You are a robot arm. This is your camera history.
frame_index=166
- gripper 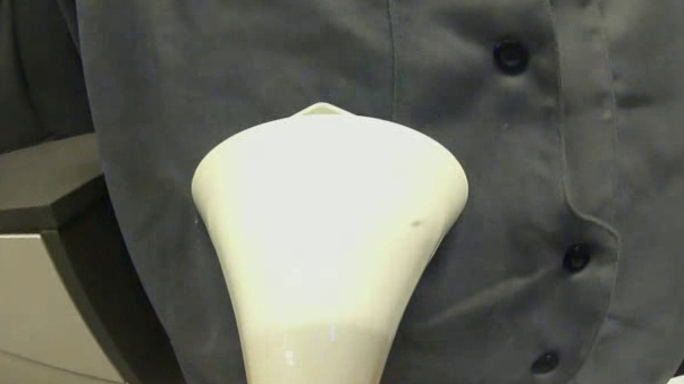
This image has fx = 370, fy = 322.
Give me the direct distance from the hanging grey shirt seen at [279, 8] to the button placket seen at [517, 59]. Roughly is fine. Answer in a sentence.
The distance from the hanging grey shirt seen at [279, 8] to the button placket seen at [517, 59] is 4 in.
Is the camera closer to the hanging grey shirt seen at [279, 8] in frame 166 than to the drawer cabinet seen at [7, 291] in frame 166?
yep
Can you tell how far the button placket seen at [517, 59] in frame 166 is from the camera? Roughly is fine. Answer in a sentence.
The range from the camera to the button placket seen at [517, 59] in frame 166 is 5 in.
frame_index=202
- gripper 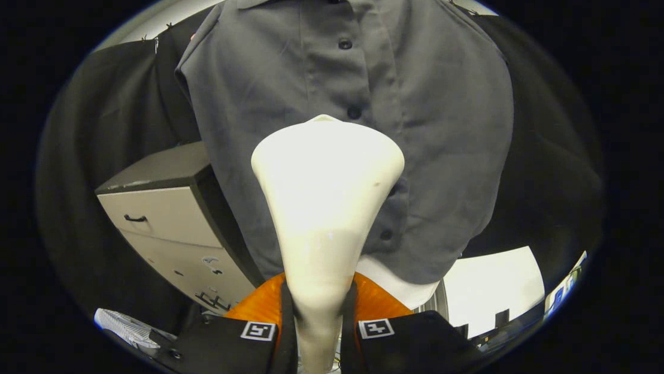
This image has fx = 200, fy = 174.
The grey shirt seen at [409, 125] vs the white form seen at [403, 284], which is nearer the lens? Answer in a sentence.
Measured from the camera, the closer of the grey shirt seen at [409, 125] and the white form seen at [403, 284] is the grey shirt.
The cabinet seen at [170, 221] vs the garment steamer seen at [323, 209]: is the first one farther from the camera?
yep
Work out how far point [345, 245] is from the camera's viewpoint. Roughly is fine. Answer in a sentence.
In camera coordinates, point [345, 245] has a depth of 4 in.
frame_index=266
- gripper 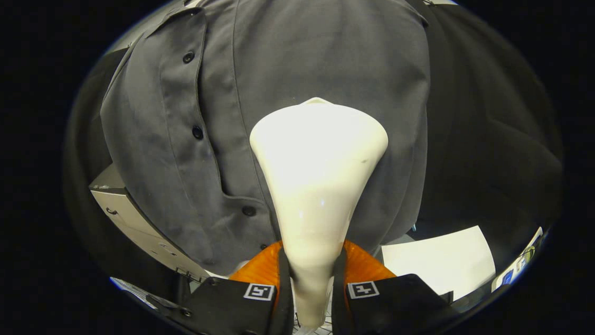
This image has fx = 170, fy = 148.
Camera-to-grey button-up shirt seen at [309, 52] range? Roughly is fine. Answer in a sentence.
From where the picture was taken, the grey button-up shirt seen at [309, 52] is about 4 in away.
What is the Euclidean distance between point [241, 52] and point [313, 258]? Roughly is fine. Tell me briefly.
Straight-line distance, point [241, 52] to point [313, 258]: 7 in.
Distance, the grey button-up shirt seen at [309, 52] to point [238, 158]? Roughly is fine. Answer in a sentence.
Point [238, 158] lies at a distance from the grey button-up shirt seen at [309, 52] of about 5 in.
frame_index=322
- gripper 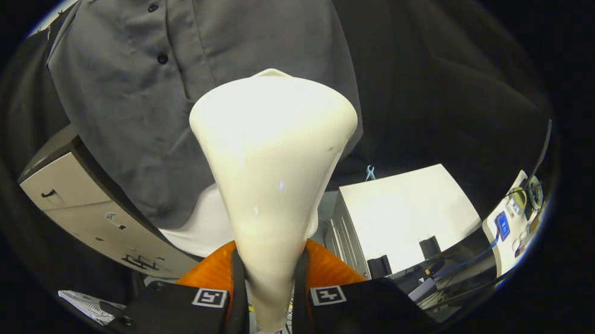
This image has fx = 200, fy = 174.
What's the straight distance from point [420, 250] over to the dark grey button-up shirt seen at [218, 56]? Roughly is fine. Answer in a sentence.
The actual distance between point [420, 250] and the dark grey button-up shirt seen at [218, 56] is close to 29 in.
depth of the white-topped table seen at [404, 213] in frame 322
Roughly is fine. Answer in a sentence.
By my estimate, the white-topped table seen at [404, 213] in frame 322 is 23 in from the camera.
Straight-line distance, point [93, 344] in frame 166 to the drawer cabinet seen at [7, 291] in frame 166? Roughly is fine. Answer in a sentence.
The vector from point [93, 344] in frame 166 to the drawer cabinet seen at [7, 291] in frame 166 has a length of 3 in.
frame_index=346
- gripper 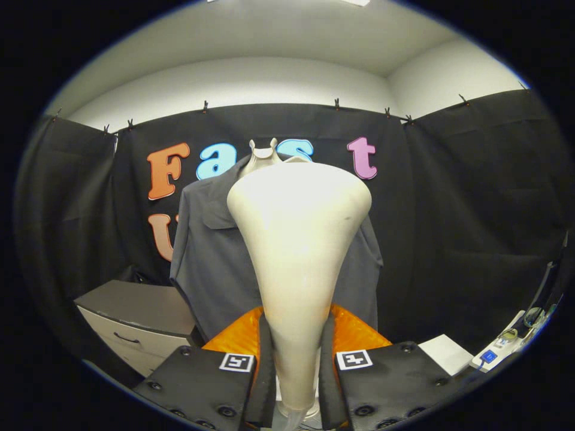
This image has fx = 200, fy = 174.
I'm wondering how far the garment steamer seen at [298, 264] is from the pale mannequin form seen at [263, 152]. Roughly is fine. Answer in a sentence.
The Euclidean distance from the pale mannequin form seen at [263, 152] to the garment steamer seen at [298, 264] measures 13 in.
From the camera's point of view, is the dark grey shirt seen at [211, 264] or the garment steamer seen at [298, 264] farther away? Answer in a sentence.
Between the garment steamer seen at [298, 264] and the dark grey shirt seen at [211, 264], the one lying at greater depth is the dark grey shirt.
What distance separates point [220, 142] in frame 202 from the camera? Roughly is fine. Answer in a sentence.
Point [220, 142] in frame 202 has a depth from the camera of 8 in.
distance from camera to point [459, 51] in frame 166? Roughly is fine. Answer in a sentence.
The estimated depth of point [459, 51] in frame 166 from the camera is 5 in.
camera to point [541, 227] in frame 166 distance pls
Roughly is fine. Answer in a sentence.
The camera sees point [541, 227] in frame 166 at a depth of 6 in.
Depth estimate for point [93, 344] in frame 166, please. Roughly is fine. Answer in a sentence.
The camera sees point [93, 344] in frame 166 at a depth of 7 in.
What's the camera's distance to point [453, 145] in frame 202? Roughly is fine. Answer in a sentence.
The depth of point [453, 145] in frame 202 is 8 in.
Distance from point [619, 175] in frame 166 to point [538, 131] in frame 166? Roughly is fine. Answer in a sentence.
The distance from point [538, 131] in frame 166 to point [619, 175] in frame 166 is 2 in.
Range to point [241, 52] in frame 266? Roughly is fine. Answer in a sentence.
The z-distance from the camera to point [241, 52] in frame 266 is 4 in.
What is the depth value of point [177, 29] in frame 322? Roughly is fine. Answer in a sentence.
From the lens, point [177, 29] in frame 322 is about 5 in away.
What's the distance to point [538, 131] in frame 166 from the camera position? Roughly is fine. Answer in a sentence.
The range from the camera to point [538, 131] in frame 166 is 6 in.
